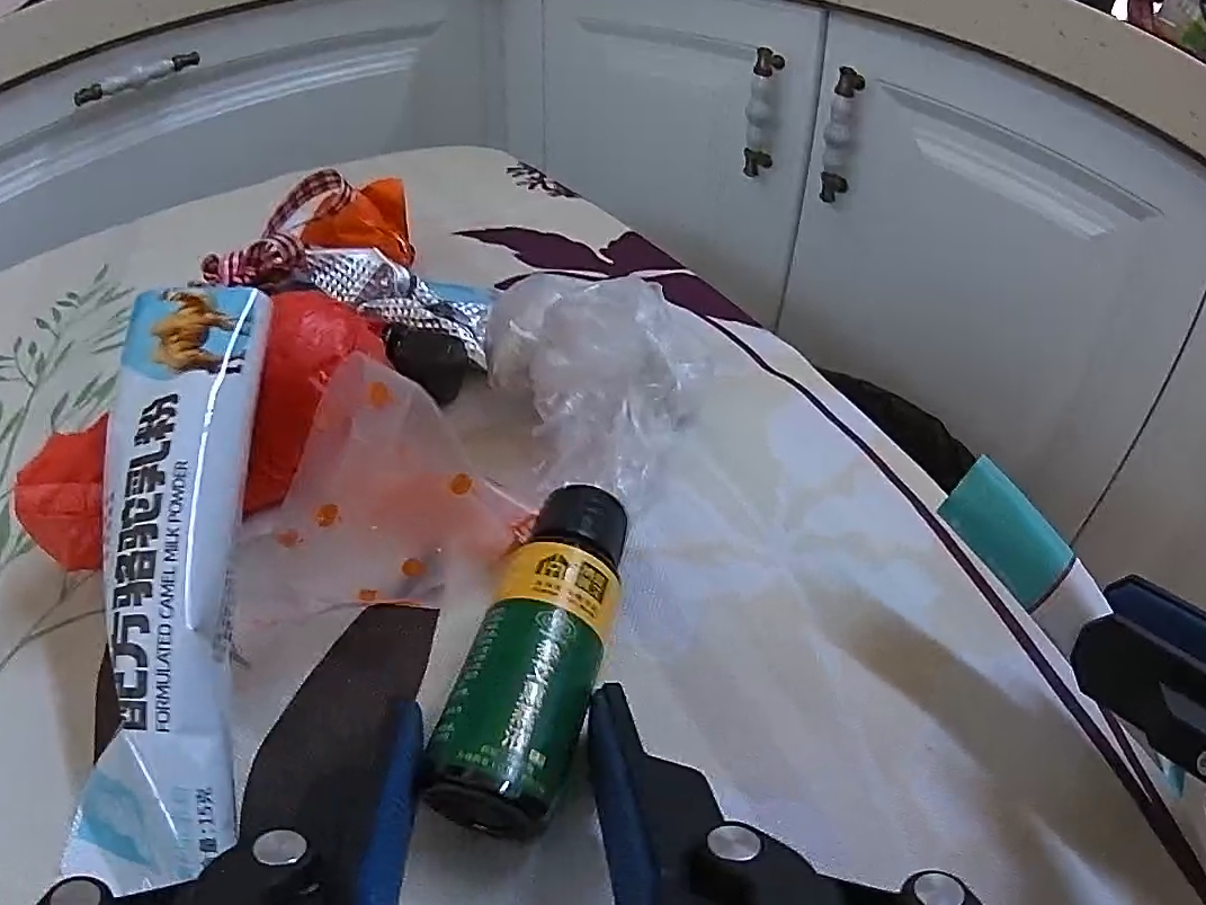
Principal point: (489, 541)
Tell me the coordinates of the green bottle in the camera's frame of reference, where the axes are x forward, y right, z up, in cm.
(10.5, 0.1, -2.8)
